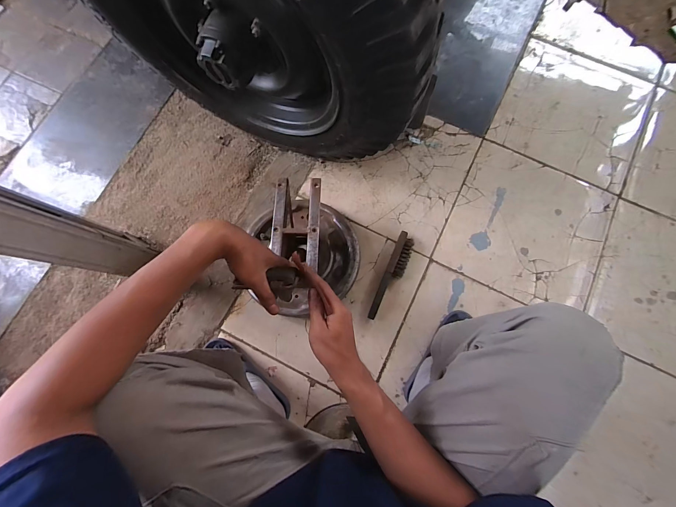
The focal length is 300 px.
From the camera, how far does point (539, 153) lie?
842mm

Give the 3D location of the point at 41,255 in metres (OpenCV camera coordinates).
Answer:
(-0.491, 0.003, 0.492)

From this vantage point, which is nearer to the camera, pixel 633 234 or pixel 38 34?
pixel 633 234

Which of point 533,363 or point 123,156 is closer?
point 533,363

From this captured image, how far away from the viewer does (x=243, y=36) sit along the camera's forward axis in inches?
19.52

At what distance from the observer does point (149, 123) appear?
0.892 meters

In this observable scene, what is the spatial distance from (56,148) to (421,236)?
1094mm

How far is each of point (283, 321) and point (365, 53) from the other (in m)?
0.580

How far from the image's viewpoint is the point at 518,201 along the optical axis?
810 mm

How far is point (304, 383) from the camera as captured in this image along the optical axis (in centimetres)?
70.9

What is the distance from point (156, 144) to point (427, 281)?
0.868 m

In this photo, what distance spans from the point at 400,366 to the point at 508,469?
400mm

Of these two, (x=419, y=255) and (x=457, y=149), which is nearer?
(x=419, y=255)

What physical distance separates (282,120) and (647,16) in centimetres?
113.8

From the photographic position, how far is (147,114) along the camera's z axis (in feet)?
2.945

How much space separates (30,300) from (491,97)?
138.5cm

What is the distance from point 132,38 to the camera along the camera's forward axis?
24.04 inches

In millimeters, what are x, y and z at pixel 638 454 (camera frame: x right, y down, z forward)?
(663, 444, 656)

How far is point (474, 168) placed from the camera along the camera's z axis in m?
0.845

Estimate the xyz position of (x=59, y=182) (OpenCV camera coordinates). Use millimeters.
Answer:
(-788, -202, 841)

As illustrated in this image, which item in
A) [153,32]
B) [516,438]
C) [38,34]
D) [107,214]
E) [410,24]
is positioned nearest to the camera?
[516,438]

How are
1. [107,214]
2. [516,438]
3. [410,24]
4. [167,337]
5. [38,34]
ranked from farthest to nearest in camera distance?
1. [38,34]
2. [107,214]
3. [167,337]
4. [410,24]
5. [516,438]

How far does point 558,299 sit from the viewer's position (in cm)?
76.0
